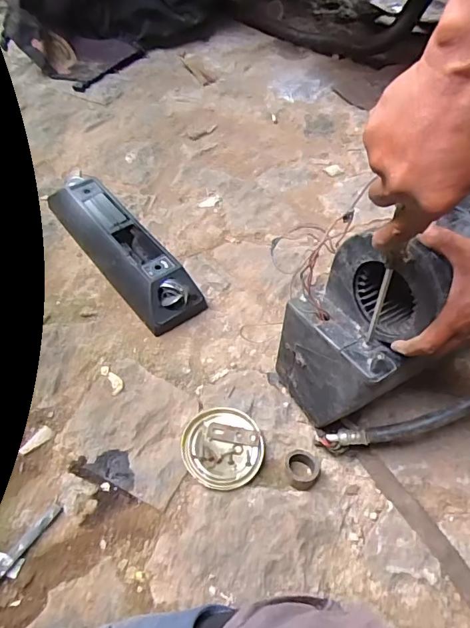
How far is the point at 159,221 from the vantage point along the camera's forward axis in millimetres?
890

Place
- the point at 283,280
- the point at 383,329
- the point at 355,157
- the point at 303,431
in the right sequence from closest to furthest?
1. the point at 383,329
2. the point at 303,431
3. the point at 283,280
4. the point at 355,157

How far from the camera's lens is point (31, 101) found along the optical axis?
1155 millimetres

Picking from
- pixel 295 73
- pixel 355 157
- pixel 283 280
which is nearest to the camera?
pixel 283 280

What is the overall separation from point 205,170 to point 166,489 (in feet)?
2.325

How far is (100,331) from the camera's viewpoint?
27.81 inches

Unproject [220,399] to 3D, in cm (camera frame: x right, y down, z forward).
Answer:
(-2.0, 11.9, 63.1)

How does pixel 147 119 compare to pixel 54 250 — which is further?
pixel 147 119

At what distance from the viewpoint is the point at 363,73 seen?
4.557 feet

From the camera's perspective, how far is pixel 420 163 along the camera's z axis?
290 millimetres

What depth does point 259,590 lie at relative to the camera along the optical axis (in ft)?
1.577

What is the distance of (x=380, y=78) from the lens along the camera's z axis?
1370 millimetres

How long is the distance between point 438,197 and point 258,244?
575mm

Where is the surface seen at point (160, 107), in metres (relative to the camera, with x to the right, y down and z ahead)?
(-0.195, -0.540, 1.186)

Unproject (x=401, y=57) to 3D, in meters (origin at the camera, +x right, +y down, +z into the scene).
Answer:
(0.547, -0.842, 1.489)

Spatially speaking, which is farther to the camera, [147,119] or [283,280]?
[147,119]

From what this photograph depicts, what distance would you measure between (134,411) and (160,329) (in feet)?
0.499

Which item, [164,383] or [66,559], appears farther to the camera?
[164,383]

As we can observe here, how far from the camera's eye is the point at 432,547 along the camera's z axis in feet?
1.722

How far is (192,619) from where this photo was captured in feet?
1.344

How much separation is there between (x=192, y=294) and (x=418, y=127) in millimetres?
485

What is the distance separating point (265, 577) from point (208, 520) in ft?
0.279

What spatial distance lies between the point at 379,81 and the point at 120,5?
770mm
